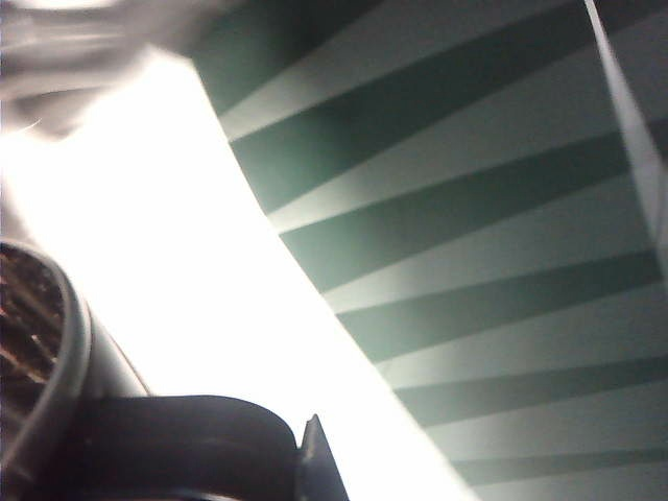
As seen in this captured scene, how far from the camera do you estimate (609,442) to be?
1.116 feet

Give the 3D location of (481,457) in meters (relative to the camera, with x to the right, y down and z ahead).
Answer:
(0.116, 0.171, 0.391)

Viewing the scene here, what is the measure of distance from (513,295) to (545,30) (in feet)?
0.521

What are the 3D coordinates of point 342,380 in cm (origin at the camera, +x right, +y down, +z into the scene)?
(0.2, 11.1, 40.1)

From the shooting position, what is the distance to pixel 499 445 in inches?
14.87

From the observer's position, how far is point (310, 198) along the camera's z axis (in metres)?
0.335

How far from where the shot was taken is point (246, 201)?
1.162 ft

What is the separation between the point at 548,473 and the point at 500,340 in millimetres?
130

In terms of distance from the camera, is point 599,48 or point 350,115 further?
point 350,115

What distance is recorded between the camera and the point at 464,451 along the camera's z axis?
1.294 ft

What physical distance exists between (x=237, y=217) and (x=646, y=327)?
0.934ft

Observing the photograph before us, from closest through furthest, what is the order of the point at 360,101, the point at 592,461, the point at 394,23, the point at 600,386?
1. the point at 394,23
2. the point at 360,101
3. the point at 600,386
4. the point at 592,461

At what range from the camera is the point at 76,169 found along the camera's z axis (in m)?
0.311

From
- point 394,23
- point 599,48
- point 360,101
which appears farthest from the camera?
point 360,101

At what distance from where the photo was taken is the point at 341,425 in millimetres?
426

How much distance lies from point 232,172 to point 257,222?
4.1cm

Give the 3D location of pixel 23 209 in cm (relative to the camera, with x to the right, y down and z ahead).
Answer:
(-18.3, -2.3, 27.5)

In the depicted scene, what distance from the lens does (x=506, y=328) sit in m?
0.326

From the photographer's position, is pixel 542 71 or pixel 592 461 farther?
pixel 592 461

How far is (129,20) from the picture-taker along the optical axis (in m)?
0.236

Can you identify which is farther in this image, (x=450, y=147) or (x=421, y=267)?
(x=421, y=267)

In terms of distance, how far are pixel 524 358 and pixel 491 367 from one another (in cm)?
2.5

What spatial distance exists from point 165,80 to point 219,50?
0.165 feet
